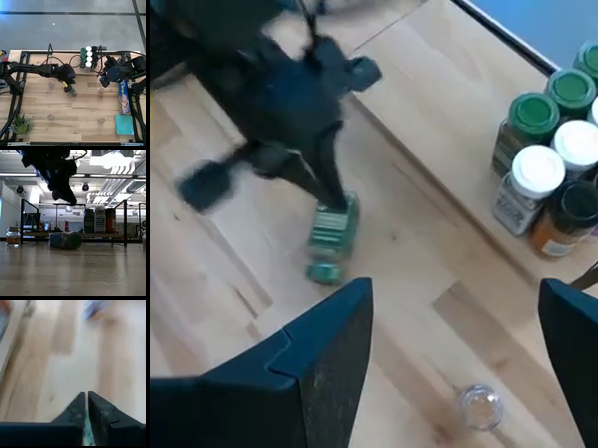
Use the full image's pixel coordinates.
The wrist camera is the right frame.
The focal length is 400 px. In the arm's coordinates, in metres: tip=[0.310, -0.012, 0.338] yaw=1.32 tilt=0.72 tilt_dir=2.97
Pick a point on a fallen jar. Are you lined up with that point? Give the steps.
Fallen jar: pixel (331, 236)
Going straight down, the gripper lands at: (452, 356)
Offset right in the picture ≈ -0.134 m
Offset up in the picture ≈ 0.126 m
Picture right, in the arm's axes = (cos(yaw), sin(yaw)) = (cos(1.32), sin(1.32)) = (0.248, 0.969)
Picture up, in the arm's axes = (-sin(yaw), cos(yaw)) = (-0.969, 0.248)
Move = offset right × picture right + offset up × picture up = -0.134 × (0.248, 0.969) + 0.126 × (-0.969, 0.248) = (-0.155, -0.099) m
Goal = tip + move = (0.310, -0.012) + (-0.155, -0.099) = (0.155, -0.111) m
Distance to move = √((-0.155)² + (-0.099)²) = 0.184 m
Lined up (within 0.02 m)? 0.184 ≥ 0.02, so no
